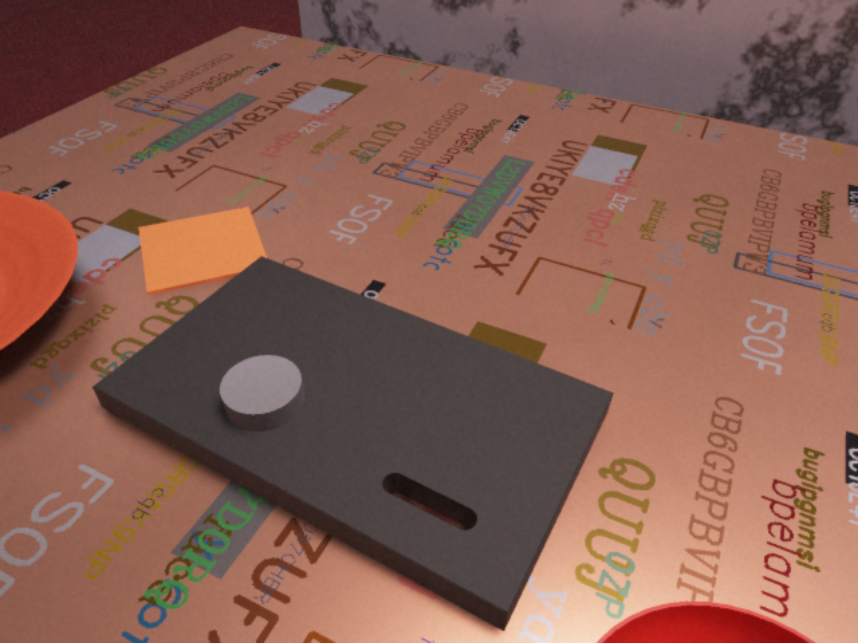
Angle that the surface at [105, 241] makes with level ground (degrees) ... 0
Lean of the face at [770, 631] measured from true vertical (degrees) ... 10
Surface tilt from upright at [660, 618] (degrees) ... 11
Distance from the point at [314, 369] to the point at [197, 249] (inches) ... 5
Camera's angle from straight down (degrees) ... 48
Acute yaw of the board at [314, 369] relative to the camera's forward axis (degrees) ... 61
